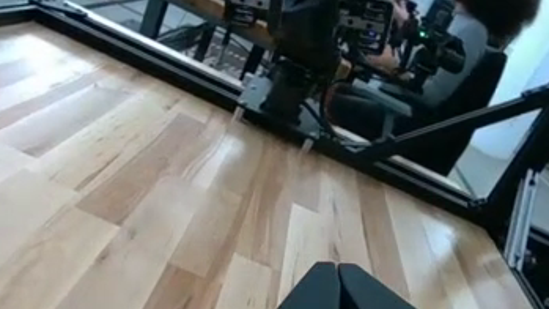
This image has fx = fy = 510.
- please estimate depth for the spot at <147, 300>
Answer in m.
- 0.321 m from the camera.
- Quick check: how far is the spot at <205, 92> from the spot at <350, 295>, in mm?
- Roughly 666 mm in a straight line.
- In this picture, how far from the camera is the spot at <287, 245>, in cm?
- Estimated at 45.4 cm.
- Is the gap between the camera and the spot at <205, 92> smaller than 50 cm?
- Nope.
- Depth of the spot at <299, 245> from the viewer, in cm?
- Somewhere near 46.2 cm.
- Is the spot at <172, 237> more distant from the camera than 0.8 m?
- Nope.
